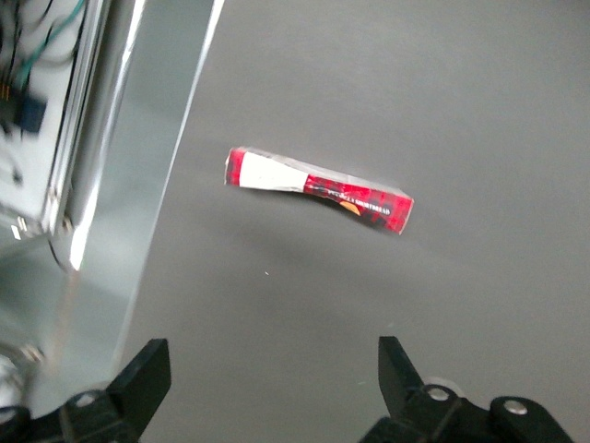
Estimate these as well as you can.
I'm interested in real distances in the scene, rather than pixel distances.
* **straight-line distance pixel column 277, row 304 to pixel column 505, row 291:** 33 cm
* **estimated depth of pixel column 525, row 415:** 9 cm
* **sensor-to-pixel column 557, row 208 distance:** 47 cm
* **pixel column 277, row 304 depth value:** 56 cm
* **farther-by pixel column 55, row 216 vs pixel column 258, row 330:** 69 cm
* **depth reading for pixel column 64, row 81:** 104 cm
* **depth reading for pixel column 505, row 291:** 51 cm
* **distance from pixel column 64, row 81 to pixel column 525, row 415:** 129 cm
